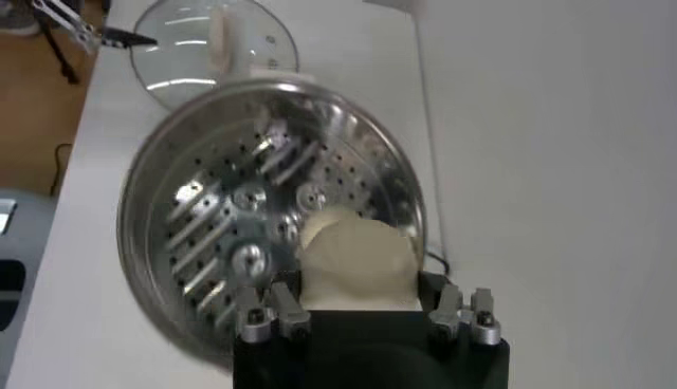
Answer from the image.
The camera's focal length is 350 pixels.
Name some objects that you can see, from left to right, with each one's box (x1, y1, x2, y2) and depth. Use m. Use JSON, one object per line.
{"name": "gray chair", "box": [0, 188, 56, 389], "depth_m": 0.932}
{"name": "metal steamer pot", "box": [117, 79, 426, 368], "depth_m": 0.395}
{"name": "glass lid", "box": [131, 0, 298, 109], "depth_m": 0.629}

